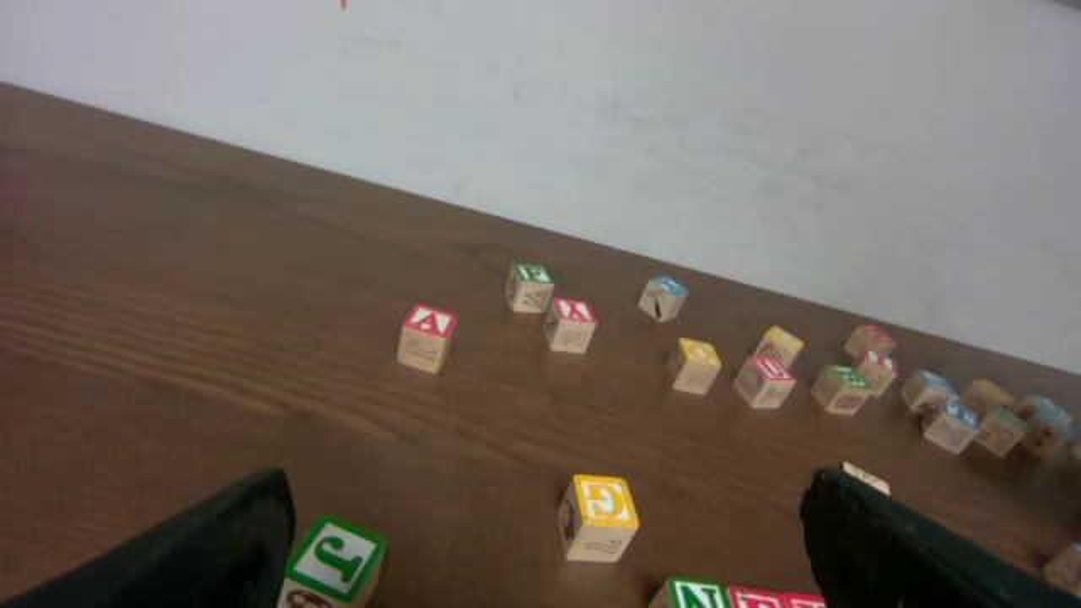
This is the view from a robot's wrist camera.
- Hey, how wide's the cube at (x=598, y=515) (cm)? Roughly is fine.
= 4
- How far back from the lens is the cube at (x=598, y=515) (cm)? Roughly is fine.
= 27
